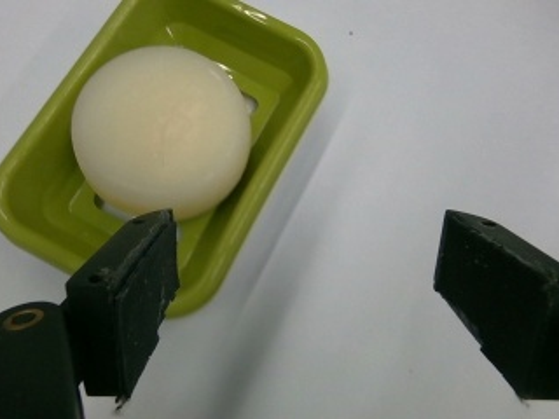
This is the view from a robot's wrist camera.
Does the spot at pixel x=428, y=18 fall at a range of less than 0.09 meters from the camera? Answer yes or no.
No.
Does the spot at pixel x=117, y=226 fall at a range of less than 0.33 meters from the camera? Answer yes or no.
Yes.
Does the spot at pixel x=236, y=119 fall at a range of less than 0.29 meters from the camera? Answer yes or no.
Yes.
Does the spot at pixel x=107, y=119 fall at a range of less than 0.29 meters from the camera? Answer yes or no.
Yes.
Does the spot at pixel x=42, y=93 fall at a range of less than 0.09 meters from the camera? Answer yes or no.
No.
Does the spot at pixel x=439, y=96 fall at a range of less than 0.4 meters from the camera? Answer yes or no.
Yes.
